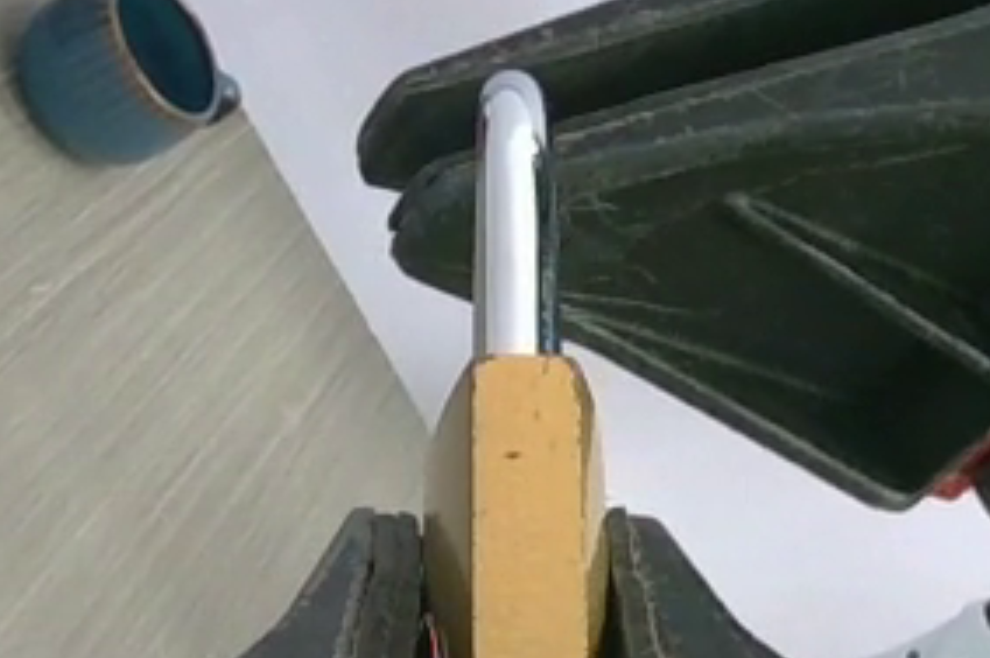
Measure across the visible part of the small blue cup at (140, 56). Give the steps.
Real size ~ 9.6 cm
Endpoints: (33, 121), (198, 22)
Size in pixels = sqrt((198 - 33)**2 + (121 - 22)**2) = 192 px
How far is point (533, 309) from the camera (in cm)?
13.0
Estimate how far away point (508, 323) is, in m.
0.129
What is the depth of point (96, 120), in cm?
63.0
